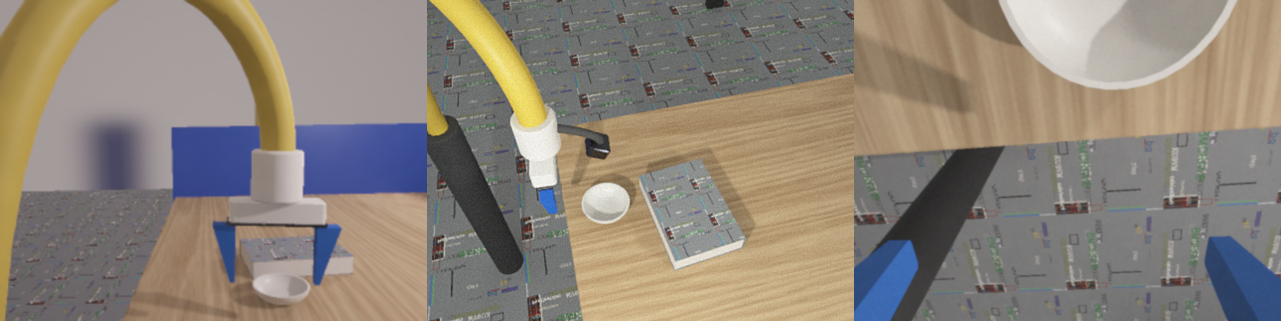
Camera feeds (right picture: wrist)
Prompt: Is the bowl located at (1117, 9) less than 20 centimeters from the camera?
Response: Yes

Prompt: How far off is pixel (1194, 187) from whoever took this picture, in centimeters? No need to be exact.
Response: 92 centimeters

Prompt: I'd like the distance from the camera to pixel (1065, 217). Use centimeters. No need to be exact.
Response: 99 centimeters

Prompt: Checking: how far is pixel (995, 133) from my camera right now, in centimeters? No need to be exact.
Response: 18 centimeters

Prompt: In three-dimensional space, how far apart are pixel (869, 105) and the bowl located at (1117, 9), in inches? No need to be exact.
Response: 5 inches

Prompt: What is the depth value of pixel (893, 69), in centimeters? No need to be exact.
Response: 17 centimeters

